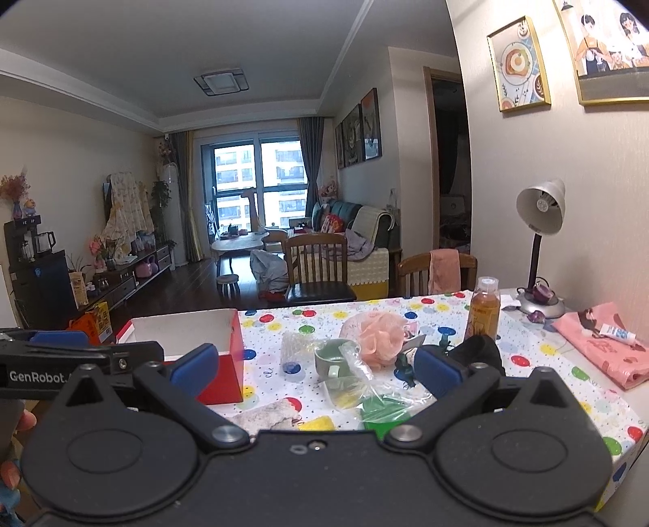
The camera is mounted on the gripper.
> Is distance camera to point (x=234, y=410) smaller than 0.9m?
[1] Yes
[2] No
1
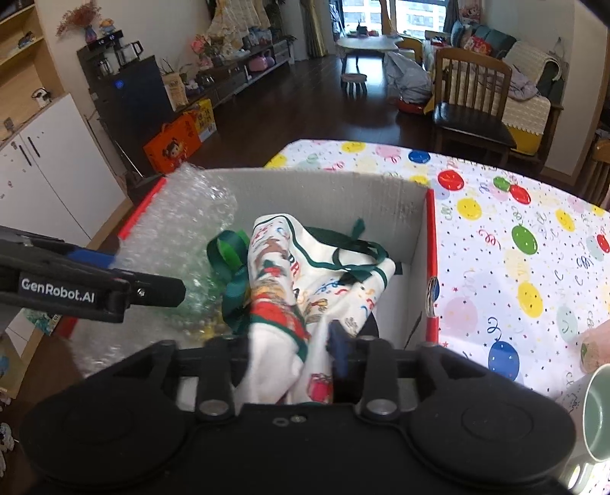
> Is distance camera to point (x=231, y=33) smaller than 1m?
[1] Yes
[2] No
2
